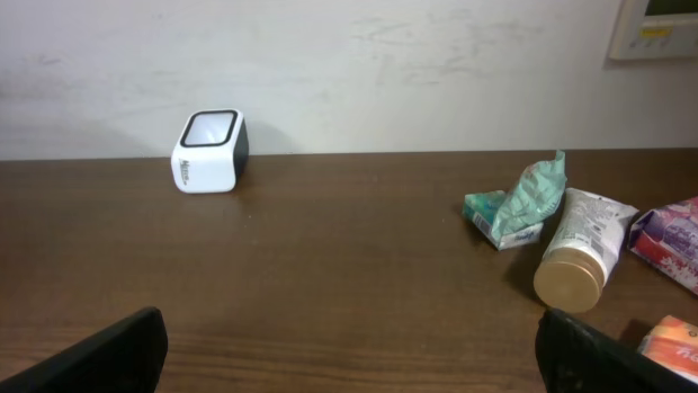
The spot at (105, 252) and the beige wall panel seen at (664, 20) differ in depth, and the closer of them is the spot at (105, 252).
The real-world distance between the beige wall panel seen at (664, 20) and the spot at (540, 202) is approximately 0.37 m.
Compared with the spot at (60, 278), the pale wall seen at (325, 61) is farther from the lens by 0.18 m.
